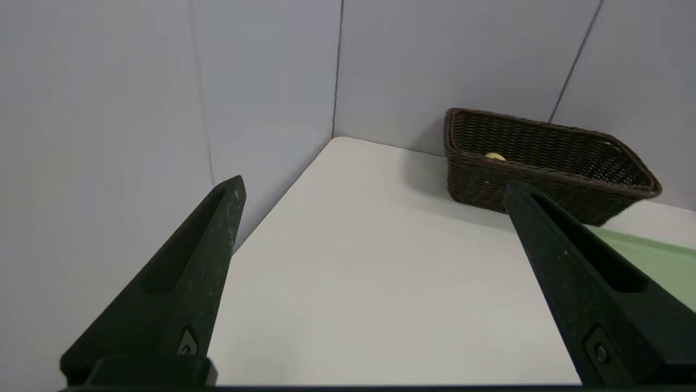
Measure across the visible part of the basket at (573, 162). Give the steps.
Real size: about 28.5 cm
Edge pixels: (445, 153), (661, 192)
Size in the image = sqrt((661 - 445)^2 + (192 - 153)^2) = 219 px
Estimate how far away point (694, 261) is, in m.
0.495
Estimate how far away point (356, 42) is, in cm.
64.3
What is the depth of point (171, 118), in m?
0.290
